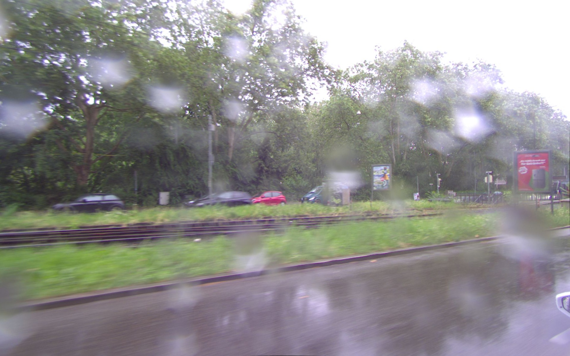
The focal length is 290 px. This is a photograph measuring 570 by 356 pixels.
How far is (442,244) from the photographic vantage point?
760cm

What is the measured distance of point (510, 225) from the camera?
1007 centimetres

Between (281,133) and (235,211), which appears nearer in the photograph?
(235,211)

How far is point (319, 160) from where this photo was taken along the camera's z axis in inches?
2593

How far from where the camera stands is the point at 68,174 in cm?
2244

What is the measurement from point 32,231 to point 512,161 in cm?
1956

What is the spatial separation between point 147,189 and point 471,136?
4414 centimetres

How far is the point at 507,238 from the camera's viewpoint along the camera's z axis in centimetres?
892

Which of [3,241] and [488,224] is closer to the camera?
[3,241]

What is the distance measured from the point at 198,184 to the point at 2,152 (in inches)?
521

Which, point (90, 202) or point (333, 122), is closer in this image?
point (90, 202)

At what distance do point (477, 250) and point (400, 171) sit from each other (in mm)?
35074

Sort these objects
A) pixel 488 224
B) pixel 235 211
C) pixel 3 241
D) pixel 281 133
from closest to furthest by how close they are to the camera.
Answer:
pixel 3 241 < pixel 488 224 < pixel 235 211 < pixel 281 133

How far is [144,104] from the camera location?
19955 millimetres

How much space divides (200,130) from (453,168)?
45.0m

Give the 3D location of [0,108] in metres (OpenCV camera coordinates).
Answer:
(-19.90, -4.81, 20.32)

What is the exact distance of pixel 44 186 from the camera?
21.5 meters

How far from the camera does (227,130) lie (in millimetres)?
30846

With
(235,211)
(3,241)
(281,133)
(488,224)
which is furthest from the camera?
(281,133)

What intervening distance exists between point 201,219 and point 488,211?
1227 centimetres

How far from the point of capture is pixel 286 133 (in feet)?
97.4

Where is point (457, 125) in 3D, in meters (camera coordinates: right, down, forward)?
(22.38, -6.93, 38.48)

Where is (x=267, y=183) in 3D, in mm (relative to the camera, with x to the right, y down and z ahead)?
(-2170, 352, 31626)
